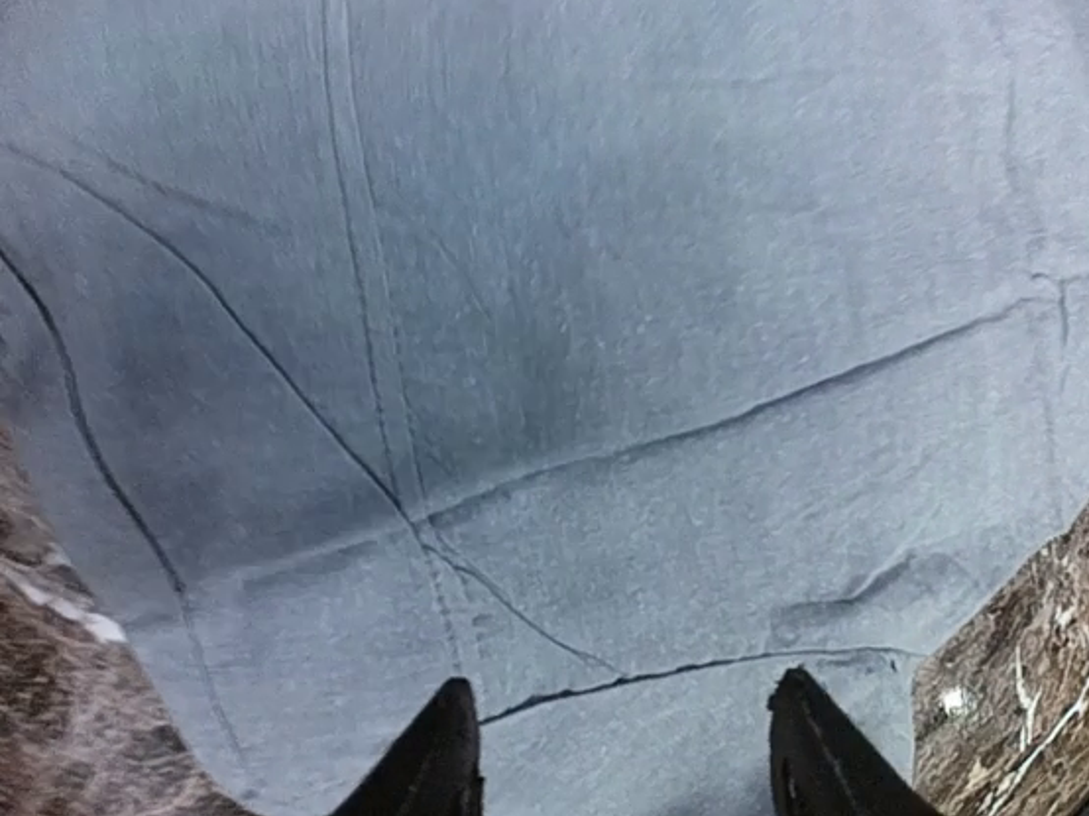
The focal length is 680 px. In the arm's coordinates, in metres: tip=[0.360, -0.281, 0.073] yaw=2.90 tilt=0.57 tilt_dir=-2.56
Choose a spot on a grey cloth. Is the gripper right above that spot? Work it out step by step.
Grey cloth: pixel (600, 297)
Going straight down, the gripper lands at: (524, 586)
Error right in the image ≈ 0.019 m
Error up in the image ≈ 0.064 m
Image right, in the arm's axes = (cos(yaw), sin(yaw)) = (cos(2.90), sin(2.90)) = (-0.971, 0.239)
Image up, in the arm's axes = (-sin(yaw), cos(yaw)) = (-0.239, -0.971)
Move = error right × image right + error up × image up = 0.019 × (-0.971, 0.239) + 0.064 × (-0.239, -0.971) = (-0.034, -0.058) m
New position = tip + move = (0.360, -0.281) + (-0.034, -0.058) = (0.326, -0.339) m
Length of the move = √((-0.034)² + (-0.058)²) = 0.067 m
Lined up (within 0.02 m)? 0.067 ≥ 0.02, so no
